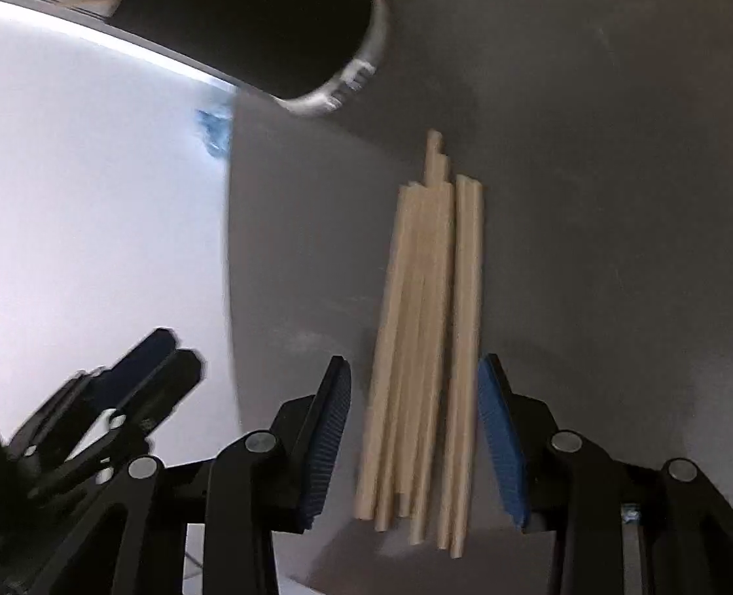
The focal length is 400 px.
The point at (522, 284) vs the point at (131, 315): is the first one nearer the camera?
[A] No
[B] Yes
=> [B] Yes
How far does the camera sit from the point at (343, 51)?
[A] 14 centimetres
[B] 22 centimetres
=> [B] 22 centimetres
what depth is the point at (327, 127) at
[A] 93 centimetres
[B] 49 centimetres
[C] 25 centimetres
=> [C] 25 centimetres
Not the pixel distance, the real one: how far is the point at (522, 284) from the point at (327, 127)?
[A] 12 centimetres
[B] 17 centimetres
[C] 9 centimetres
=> [B] 17 centimetres
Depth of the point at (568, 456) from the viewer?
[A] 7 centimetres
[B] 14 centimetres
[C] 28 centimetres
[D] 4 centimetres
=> [A] 7 centimetres
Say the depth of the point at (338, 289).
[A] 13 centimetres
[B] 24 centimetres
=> [B] 24 centimetres
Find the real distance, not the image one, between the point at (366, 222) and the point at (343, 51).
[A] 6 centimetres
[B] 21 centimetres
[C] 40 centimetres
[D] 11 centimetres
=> [D] 11 centimetres
